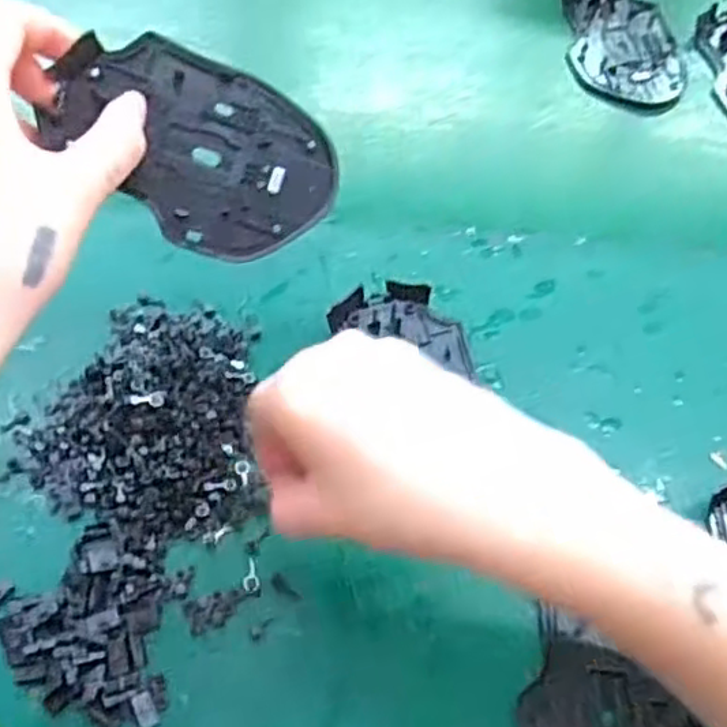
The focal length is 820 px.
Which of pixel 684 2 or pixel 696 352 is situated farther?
pixel 684 2

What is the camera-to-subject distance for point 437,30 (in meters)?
0.553

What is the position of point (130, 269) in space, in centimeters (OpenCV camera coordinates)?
(-12.7, -5.1, 44.2)

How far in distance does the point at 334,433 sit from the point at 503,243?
0.726 feet

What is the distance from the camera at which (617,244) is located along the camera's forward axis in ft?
1.516

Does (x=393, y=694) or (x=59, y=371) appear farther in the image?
(x=59, y=371)

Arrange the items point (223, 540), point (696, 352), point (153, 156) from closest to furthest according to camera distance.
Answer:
point (153, 156) → point (223, 540) → point (696, 352)

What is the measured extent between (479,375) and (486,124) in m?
0.181

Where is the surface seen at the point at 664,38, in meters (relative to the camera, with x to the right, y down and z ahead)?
(0.201, -0.217, 0.548)

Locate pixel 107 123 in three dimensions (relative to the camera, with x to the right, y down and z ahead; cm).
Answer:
(-9.4, -8.8, 29.3)

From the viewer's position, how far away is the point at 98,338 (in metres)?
0.418

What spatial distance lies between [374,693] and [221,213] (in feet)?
0.696

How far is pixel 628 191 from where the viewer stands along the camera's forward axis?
48.4 centimetres

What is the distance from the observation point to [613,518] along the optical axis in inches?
10.71

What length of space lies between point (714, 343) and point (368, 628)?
0.231 meters

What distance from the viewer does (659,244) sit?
1.519ft

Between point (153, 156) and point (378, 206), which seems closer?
point (153, 156)

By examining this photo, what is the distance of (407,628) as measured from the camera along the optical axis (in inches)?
14.41

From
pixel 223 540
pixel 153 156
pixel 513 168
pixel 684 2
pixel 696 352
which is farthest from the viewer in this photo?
pixel 684 2

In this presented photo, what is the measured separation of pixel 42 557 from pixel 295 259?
7.71 inches

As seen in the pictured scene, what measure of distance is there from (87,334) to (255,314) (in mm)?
87

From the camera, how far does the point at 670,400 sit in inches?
16.53

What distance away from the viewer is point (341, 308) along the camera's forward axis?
0.422 m
